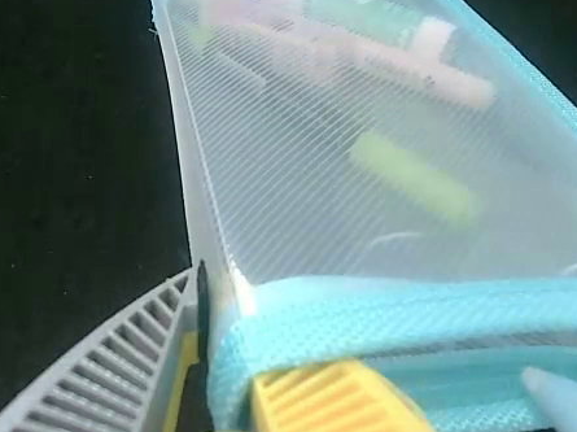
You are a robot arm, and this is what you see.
Operator: What is the true 3D distance from the surface at column 22, row 175 to the surface at column 87, row 113?
Robot: The distance is about 37 millimeters.
Operator: What is the true 3D distance from the surface at column 204, row 70 to the surface at column 361, row 327?
Robot: The distance is about 134 millimeters.
Operator: What is the true 3D distance from the surface at column 345, row 370 to the surface at column 4, row 204?
Robot: The distance is about 189 millimeters.
